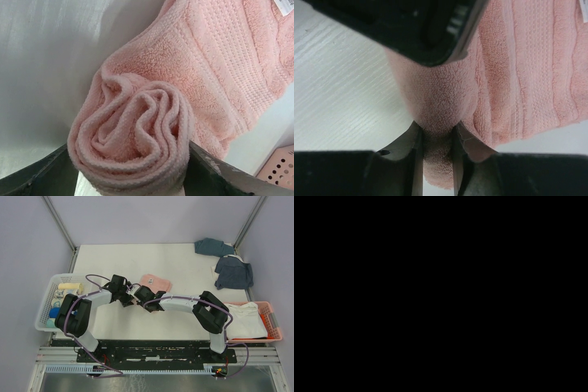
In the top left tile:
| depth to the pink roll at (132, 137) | 111 mm |
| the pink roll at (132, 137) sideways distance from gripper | 2 mm to the right |
